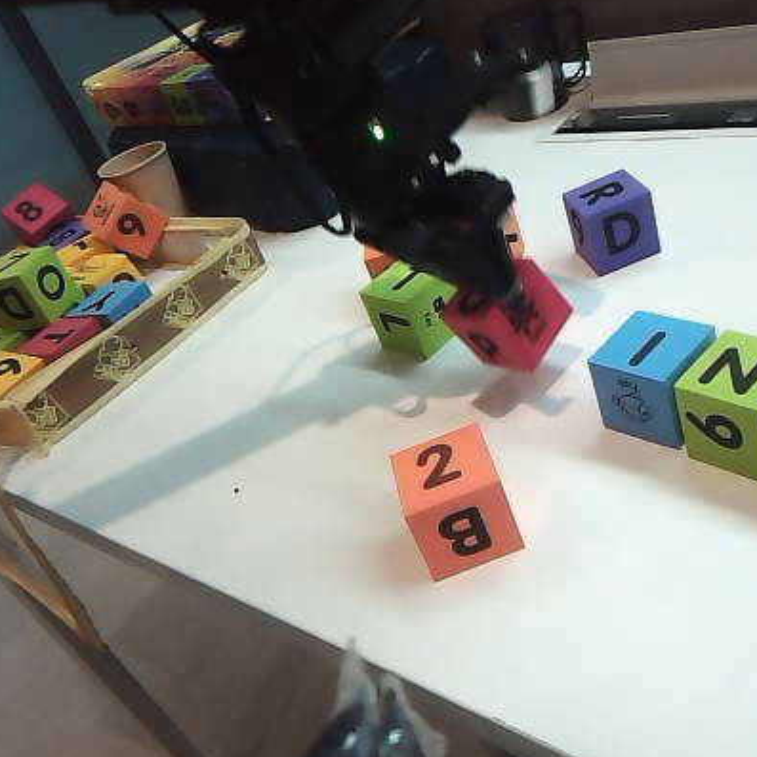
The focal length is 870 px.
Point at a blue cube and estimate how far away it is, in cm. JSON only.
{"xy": [649, 374], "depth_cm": 44.7}
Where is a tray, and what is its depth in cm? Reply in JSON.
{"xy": [121, 353], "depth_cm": 71.2}
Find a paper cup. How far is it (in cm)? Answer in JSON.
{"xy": [140, 180], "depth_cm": 89.3}
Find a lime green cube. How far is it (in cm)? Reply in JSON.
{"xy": [742, 403], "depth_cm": 41.1}
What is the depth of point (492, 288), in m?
0.476
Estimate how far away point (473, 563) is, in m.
0.444
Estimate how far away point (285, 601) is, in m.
0.469
